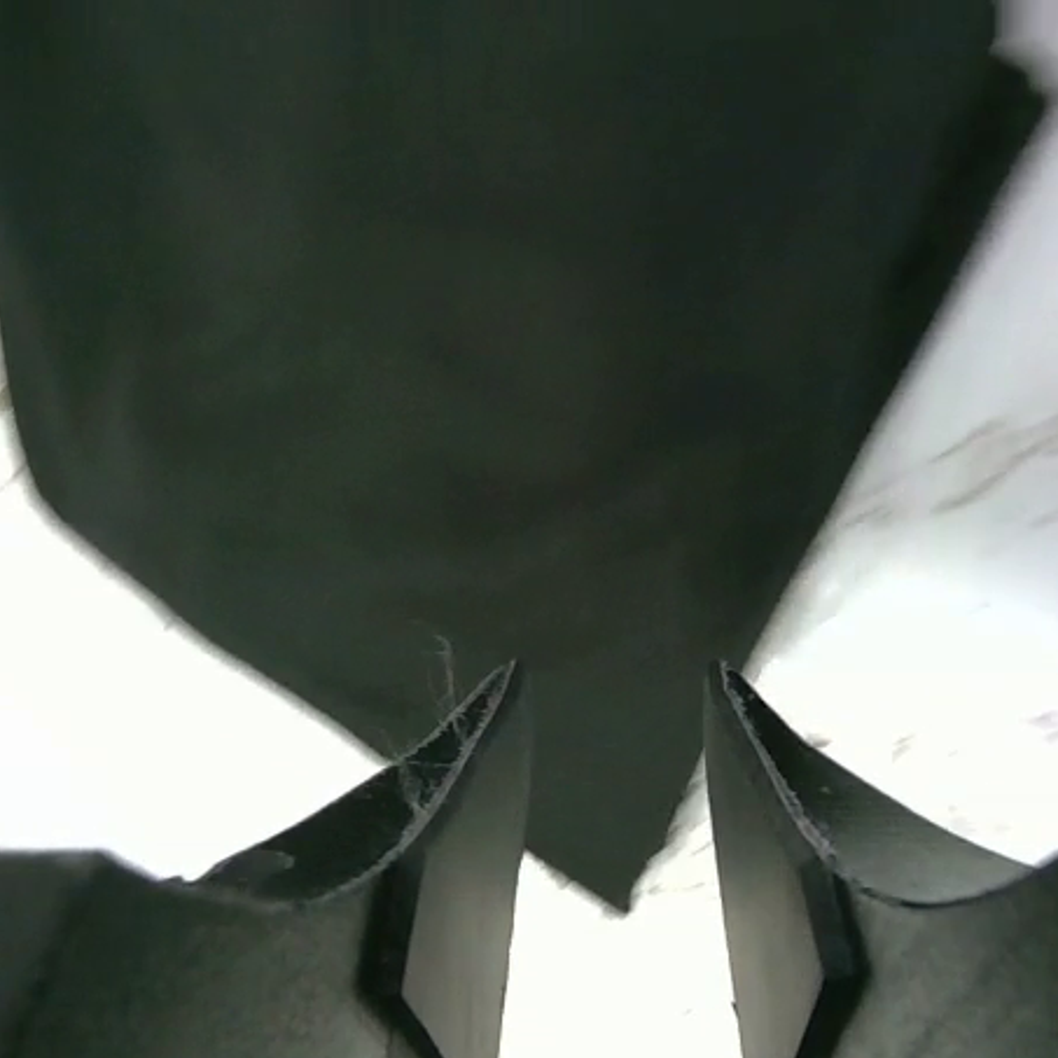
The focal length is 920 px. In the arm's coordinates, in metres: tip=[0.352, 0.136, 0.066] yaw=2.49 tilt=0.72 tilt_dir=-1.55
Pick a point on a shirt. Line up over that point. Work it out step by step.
Shirt: at (585, 468)
Where the gripper would land: (728, 596)
Gap right in the image ≈ -0.033 m
Gap up in the image ≈ 0.025 m
Image right, in the arm's axes = (cos(yaw), sin(yaw)) = (cos(2.49), sin(2.49)) = (-0.795, 0.606)
Image up, in the arm's axes = (-sin(yaw), cos(yaw)) = (-0.606, -0.795)
Move = gap right × image right + gap up × image up = -0.033 × (-0.795, 0.606) + 0.025 × (-0.606, -0.795) = (0.011, -0.040) m
New position = tip + move = (0.352, 0.136) + (0.011, -0.040) = (0.363, 0.096) m
Distance to move = √(0.011² + (-0.040)²) = 0.041 m
Lined up to begin with (within 0.02 m)? 0.041 ≥ 0.02, so no
